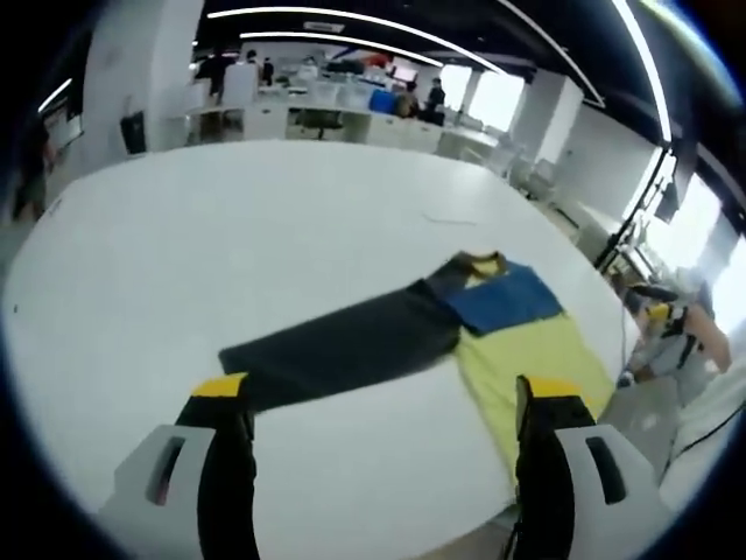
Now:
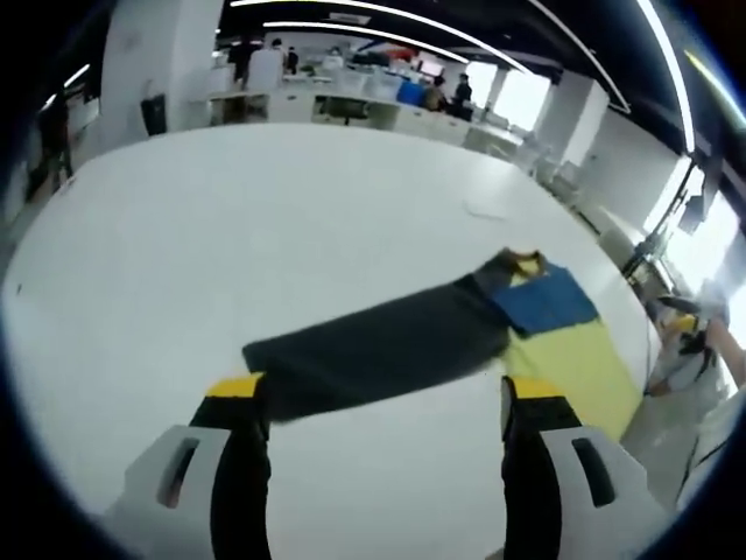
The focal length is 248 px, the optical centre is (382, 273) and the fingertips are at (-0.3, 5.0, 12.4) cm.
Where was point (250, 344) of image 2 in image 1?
[225, 349]
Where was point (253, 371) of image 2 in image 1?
[230, 373]
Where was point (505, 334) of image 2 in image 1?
[457, 333]
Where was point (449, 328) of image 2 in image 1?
[401, 329]
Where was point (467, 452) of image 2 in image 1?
[432, 442]
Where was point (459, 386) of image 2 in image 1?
[412, 381]
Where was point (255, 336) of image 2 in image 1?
[230, 341]
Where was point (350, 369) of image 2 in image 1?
[313, 367]
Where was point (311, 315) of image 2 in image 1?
[279, 322]
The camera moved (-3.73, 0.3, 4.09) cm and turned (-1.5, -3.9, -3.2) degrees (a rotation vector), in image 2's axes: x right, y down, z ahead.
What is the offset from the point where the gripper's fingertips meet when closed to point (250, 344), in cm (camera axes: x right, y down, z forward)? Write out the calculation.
In image 1: (225, 349)
Lens distortion: too large to triangulate
Depth by eye: about 22.3 cm
Right of the camera: about -13.8 cm
Down from the camera: about 7.4 cm
From the fingertips = (right, down, depth) - fingertips = (-13.8, 7.4, 22.3) - (-0.3, 5.0, 12.4) = (-13.5, 2.4, 9.9) cm
Is that point where the fingertips would close? no
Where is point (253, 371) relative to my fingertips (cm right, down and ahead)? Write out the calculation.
In image 1: (230, 373)
Lens distortion: too large to triangulate
Depth by eye: about 20.5 cm
Right of the camera: about -12.7 cm
Down from the camera: about 9.6 cm
From the fingertips = (right, down, depth) - fingertips = (-12.7, 9.6, 20.5) - (-0.3, 5.0, 12.4) = (-12.4, 4.6, 8.1) cm
Is that point where the fingertips would close? no
